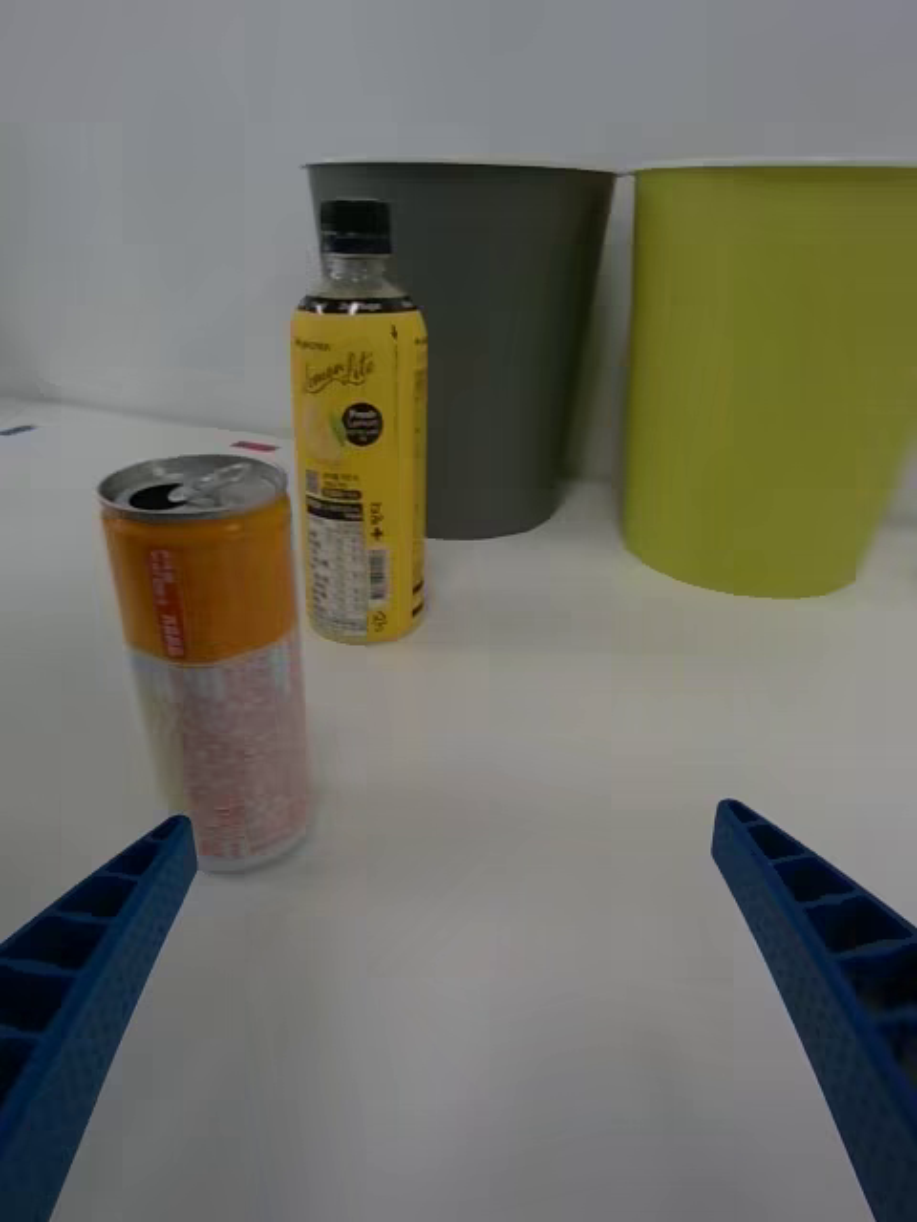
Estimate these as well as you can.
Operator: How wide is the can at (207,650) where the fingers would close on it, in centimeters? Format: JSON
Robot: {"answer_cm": 4.8}
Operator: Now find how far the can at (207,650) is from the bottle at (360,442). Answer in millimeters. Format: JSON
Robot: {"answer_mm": 157}
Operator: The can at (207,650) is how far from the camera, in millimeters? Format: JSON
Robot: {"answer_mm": 211}
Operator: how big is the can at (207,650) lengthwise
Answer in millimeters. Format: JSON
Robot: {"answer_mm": 137}
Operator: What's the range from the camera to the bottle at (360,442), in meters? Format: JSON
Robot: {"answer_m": 0.339}
